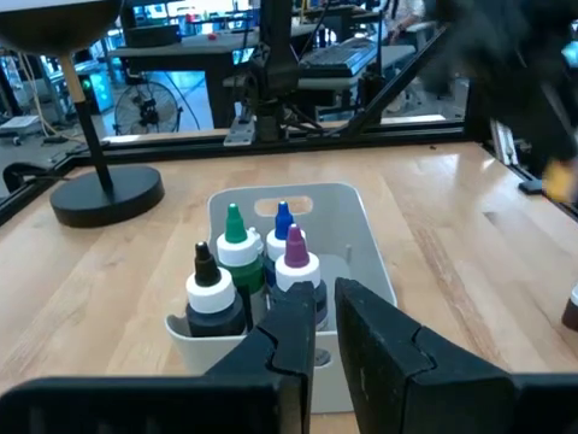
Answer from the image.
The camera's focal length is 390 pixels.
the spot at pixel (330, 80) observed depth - 92.4 centimetres
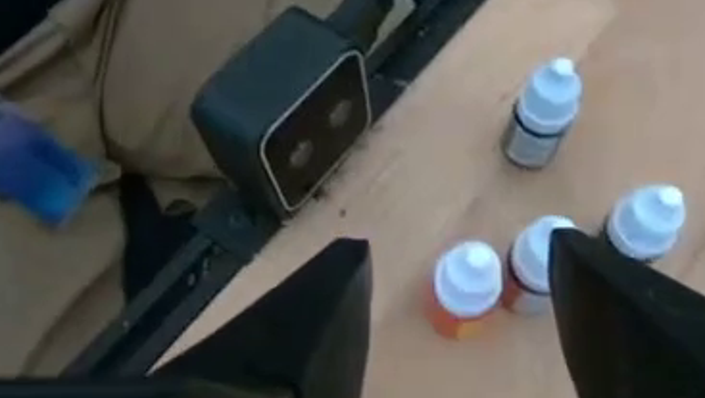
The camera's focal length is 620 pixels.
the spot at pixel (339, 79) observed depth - 17.5 centimetres
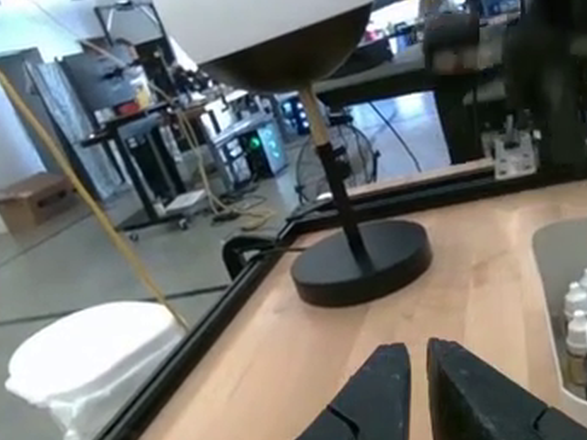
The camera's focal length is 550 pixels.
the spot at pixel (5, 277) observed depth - 489.0 centimetres
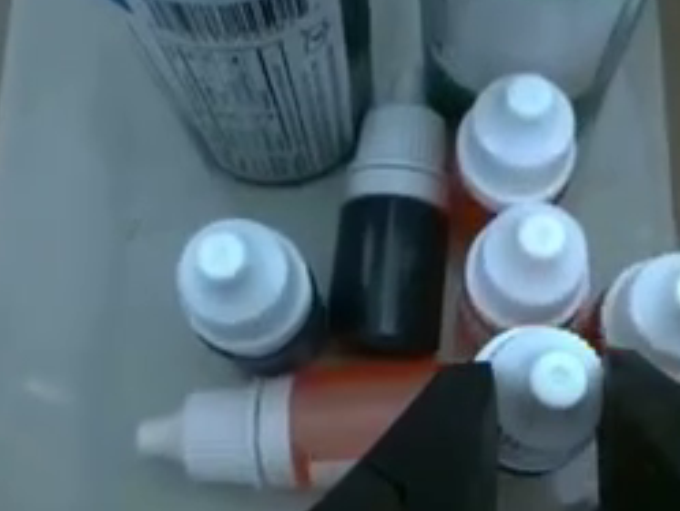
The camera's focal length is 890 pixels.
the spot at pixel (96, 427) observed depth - 15.8 centimetres
